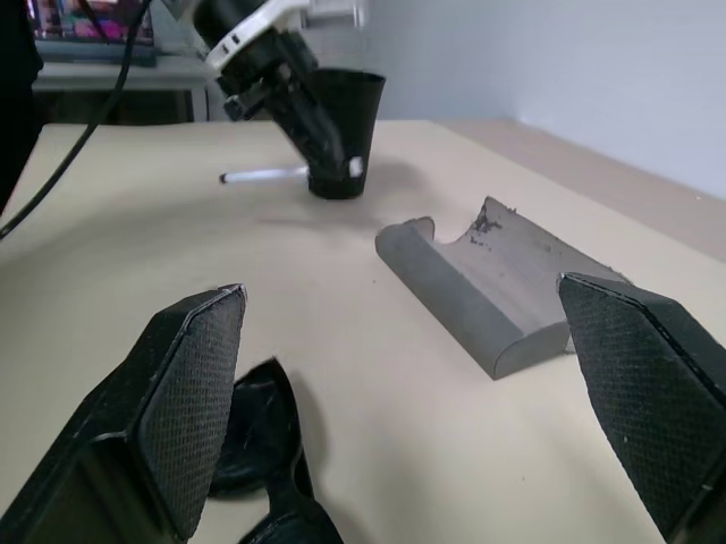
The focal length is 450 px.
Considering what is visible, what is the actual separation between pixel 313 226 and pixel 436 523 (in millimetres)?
270

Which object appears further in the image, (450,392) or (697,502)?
(450,392)

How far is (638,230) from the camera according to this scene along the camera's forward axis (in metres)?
0.463

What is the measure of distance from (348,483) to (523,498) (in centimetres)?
7.5

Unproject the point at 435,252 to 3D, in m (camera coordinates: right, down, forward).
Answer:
(0.052, -0.013, 0.314)

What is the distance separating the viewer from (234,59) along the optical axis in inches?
11.44

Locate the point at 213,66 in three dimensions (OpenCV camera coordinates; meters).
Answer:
(-0.095, -0.133, 0.293)

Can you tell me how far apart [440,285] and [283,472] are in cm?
16.6

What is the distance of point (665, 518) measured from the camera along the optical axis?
0.219 ft

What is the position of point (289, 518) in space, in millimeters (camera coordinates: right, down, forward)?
(-24, 87, 157)

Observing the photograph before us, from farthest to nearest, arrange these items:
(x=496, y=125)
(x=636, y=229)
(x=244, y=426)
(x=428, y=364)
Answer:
(x=496, y=125) > (x=636, y=229) > (x=428, y=364) > (x=244, y=426)

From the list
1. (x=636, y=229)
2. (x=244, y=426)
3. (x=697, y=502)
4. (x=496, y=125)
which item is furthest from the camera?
(x=496, y=125)

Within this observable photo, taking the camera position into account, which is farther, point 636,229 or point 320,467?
point 636,229

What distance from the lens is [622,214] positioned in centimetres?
50.0

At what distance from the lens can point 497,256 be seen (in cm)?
37.6

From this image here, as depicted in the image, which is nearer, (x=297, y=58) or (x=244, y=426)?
(x=244, y=426)

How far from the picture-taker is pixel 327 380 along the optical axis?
0.247 metres

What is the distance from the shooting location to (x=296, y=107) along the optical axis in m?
0.317

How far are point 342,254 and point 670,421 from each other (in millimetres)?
306

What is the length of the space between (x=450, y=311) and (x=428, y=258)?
0.144 ft

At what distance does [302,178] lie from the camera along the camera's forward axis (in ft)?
1.638

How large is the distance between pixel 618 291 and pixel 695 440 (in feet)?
0.091

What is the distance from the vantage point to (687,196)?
583 millimetres
